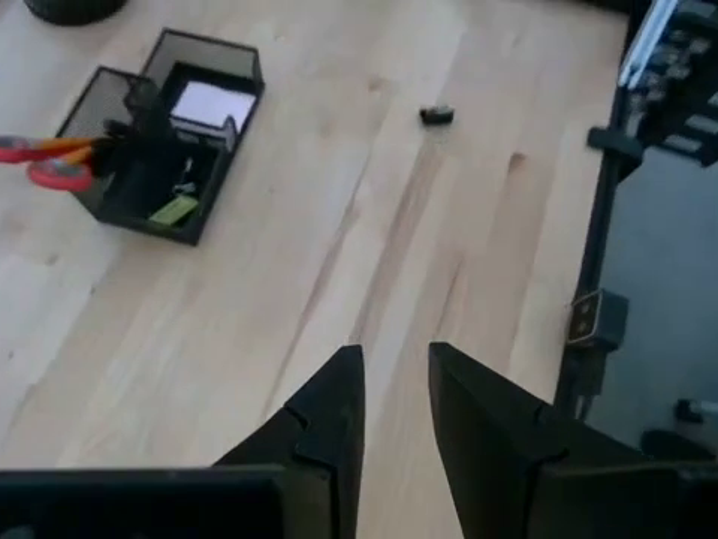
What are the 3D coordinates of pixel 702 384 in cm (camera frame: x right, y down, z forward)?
(94.1, 31.4, 133.8)

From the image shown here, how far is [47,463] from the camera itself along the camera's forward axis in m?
0.379

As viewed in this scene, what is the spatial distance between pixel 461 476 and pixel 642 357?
1502 mm

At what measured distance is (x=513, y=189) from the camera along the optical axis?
19.78 inches

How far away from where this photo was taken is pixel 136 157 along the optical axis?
437 millimetres

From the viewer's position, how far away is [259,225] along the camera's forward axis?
47.1cm

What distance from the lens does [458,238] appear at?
0.477 metres

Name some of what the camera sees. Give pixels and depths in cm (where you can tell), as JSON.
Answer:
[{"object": "red-handled scissors", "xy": [35, 150], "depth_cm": 33.5}, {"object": "black mesh organizer", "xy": [171, 150]}, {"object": "tiny black binder clip", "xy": [434, 114], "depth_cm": 52.3}]

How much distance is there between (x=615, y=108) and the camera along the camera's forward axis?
0.552m

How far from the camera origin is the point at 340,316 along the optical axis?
44.0 centimetres

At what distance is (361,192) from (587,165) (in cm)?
24.4

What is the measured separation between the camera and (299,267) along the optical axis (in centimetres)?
45.7

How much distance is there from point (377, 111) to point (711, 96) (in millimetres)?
477

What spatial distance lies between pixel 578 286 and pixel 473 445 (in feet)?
1.411

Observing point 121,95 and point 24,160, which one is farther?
point 121,95

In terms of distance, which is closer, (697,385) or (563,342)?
(563,342)

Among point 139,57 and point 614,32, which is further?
point 614,32

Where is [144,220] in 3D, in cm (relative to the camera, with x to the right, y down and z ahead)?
(-20.0, -4.5, 44.4)
